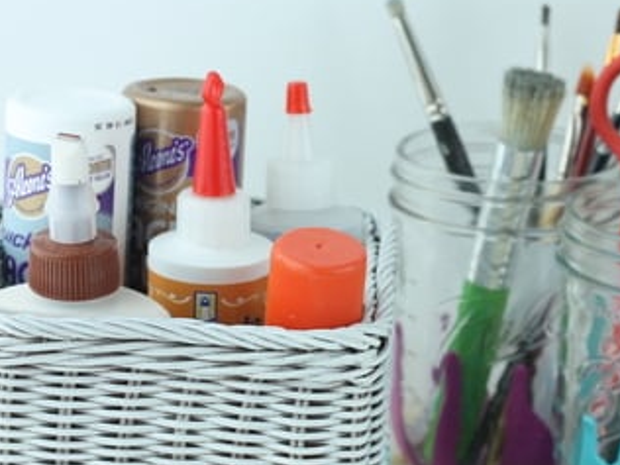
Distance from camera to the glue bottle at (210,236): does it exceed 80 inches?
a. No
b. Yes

a

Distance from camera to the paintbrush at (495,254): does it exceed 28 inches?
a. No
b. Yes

b

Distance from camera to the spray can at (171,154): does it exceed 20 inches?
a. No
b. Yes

b

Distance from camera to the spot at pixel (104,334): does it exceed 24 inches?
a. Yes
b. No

a

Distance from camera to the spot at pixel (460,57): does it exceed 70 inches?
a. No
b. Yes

a

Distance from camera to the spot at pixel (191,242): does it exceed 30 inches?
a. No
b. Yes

b

